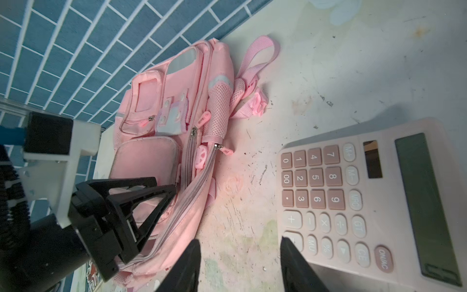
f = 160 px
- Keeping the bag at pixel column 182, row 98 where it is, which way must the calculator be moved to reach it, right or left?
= left
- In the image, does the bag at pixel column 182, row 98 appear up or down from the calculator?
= up
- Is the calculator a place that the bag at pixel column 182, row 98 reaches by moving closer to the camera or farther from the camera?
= closer
